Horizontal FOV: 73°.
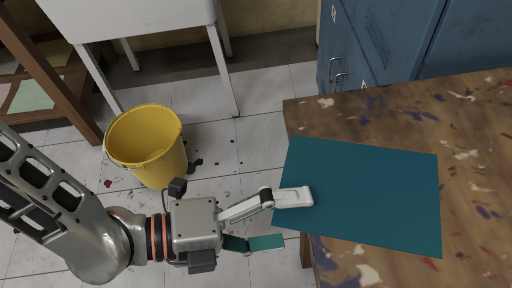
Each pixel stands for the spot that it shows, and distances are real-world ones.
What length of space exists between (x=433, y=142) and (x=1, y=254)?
1.545 metres

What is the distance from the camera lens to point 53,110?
143.2 centimetres

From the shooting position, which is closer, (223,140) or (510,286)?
(510,286)

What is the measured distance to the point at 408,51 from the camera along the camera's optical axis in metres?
0.616

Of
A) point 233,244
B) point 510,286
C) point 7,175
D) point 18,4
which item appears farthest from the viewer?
point 18,4

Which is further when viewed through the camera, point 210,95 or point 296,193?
point 210,95

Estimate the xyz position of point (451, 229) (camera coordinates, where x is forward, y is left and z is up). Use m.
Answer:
(0.432, -0.244, -0.107)

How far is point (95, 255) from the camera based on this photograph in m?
0.410

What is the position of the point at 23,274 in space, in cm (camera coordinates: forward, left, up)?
(127.5, 85.7, -48.1)

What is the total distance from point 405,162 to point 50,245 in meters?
0.466

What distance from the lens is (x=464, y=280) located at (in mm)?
398

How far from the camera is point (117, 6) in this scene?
1070mm

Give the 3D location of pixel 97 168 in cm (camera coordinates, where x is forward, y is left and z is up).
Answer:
(151.4, 69.4, -10.7)

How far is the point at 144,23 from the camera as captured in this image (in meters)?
1.133

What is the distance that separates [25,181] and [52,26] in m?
1.735

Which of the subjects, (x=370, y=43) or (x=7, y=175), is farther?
(x=370, y=43)

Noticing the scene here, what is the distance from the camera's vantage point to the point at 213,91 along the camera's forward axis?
67.40 inches

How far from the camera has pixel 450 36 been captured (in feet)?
1.812

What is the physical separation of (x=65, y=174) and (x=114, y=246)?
10.2 cm

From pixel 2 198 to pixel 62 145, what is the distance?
1394 mm

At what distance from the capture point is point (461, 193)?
45.7cm

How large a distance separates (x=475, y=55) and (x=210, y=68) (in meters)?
1.383

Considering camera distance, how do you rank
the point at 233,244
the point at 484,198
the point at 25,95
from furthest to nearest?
the point at 25,95 → the point at 233,244 → the point at 484,198
